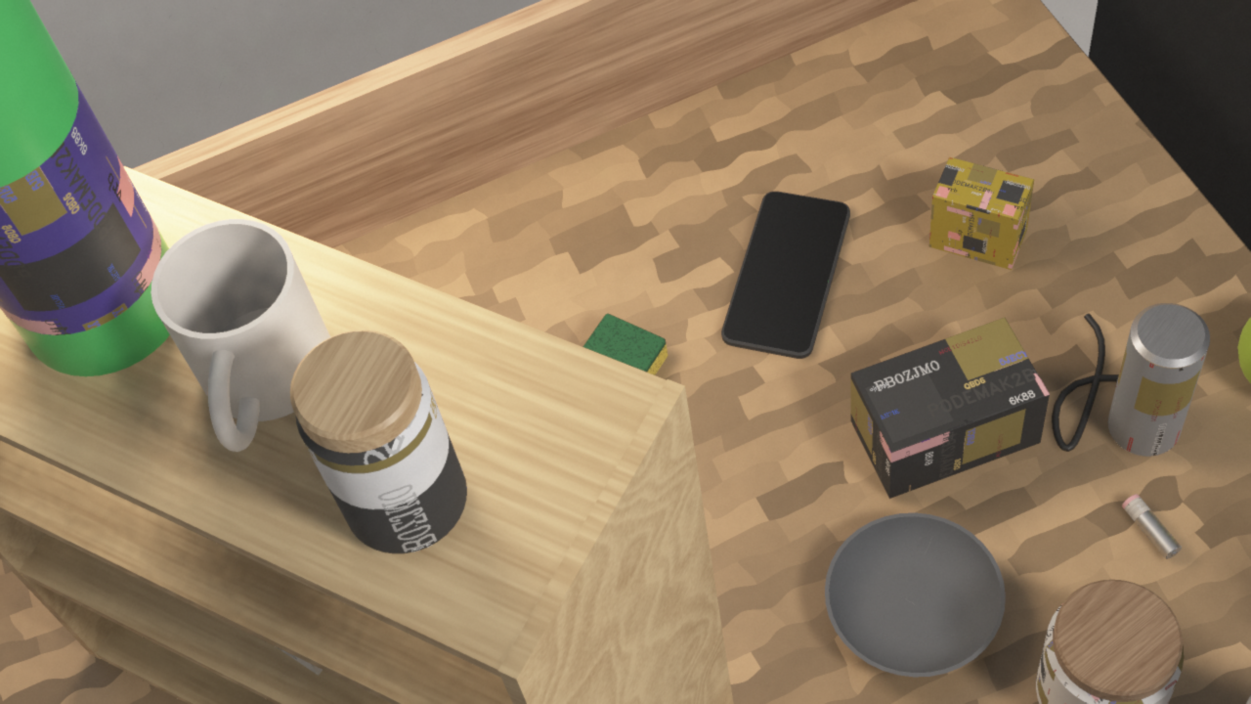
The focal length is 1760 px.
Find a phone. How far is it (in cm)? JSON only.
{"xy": [786, 275], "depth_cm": 141.8}
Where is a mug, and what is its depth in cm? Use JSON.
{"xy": [230, 296], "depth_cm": 89.9}
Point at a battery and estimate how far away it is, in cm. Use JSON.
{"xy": [1151, 526], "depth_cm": 126.2}
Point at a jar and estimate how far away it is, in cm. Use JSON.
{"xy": [1110, 647], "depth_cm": 112.7}
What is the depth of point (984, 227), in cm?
137.5
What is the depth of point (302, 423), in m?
0.747
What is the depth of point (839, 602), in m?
1.253
